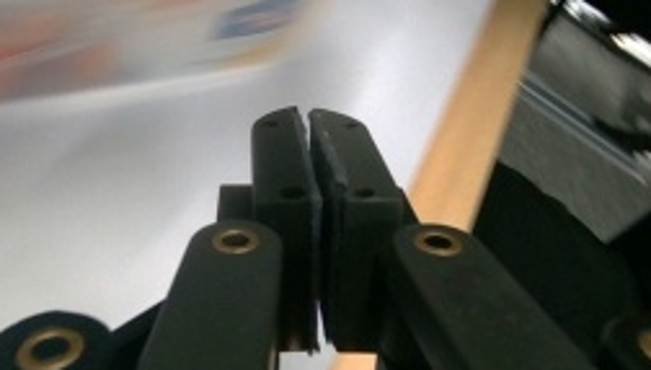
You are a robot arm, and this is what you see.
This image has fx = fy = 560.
Question: Pixel [445, 89] vs pixel [412, 322]: how much deeper into the scene is the first in cm?
Answer: 17.5 centimeters

Question: Let me check the distance from pixel [605, 94] to pixel [548, 138]. [cm]
Answer: 30.7 centimeters

Question: what is the distance from camera to pixel [605, 94] minus the distance to pixel [140, 337]
[cm]
Answer: 145.9 centimeters

Question: how far is it pixel [445, 89] to pixel [621, 151]
[cm]
Answer: 135.7 centimeters

